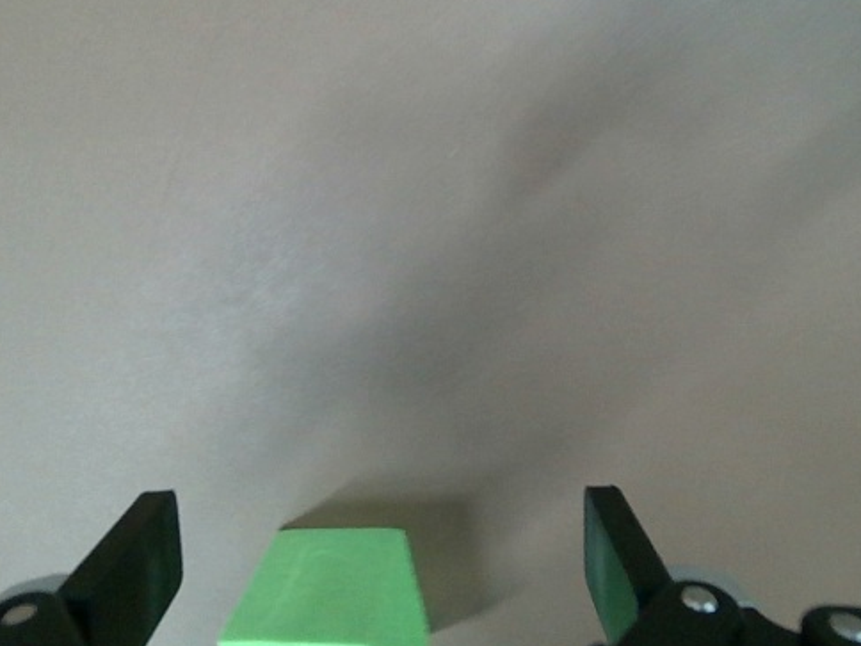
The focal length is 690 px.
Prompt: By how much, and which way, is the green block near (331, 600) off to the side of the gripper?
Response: Left 26 mm.

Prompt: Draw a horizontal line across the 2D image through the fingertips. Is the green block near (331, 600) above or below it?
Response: Below.

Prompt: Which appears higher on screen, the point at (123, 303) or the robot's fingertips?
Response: The point at (123, 303).

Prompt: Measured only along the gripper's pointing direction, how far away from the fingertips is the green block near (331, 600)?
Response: About 91 mm.

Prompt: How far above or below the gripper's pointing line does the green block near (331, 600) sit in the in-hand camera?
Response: Down 88 mm.

